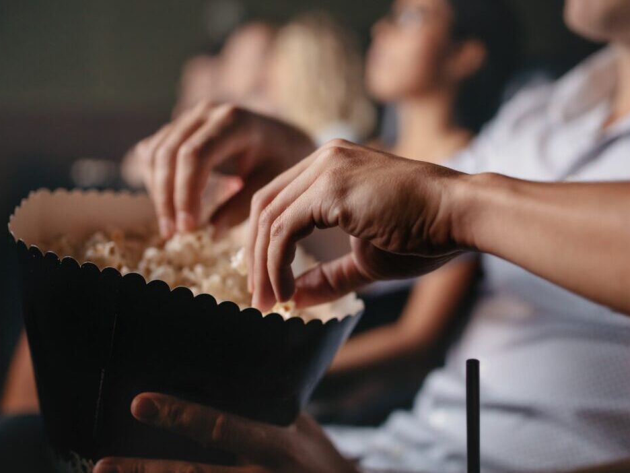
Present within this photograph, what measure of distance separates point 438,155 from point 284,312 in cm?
74

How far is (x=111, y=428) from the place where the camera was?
0.50 m

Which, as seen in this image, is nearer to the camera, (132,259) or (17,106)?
(132,259)

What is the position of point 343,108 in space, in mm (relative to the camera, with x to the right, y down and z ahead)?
(103, -455, 2255)

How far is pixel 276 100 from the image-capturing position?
2326mm

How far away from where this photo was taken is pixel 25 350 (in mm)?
1076

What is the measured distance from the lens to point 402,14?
1292mm

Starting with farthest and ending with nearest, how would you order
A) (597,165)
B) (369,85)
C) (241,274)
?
(369,85) > (597,165) > (241,274)

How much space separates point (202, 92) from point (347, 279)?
8.95 feet

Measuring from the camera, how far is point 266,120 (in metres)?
0.72

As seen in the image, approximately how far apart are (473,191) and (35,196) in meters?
0.42

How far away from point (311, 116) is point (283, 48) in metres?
0.40

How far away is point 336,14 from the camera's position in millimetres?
2161

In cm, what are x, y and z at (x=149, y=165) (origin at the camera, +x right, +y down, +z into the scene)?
(-18, -8, 69)

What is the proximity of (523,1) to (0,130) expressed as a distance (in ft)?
7.61

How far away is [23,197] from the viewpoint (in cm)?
60

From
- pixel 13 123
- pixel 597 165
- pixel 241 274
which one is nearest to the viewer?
pixel 241 274

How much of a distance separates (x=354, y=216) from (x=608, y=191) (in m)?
0.16

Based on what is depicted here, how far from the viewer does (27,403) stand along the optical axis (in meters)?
1.04

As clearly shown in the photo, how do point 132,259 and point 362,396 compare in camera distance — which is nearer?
point 132,259

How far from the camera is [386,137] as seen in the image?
5.67 ft

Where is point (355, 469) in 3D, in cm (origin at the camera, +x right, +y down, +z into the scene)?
(4, 23, 62)

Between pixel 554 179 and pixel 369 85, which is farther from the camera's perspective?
pixel 369 85
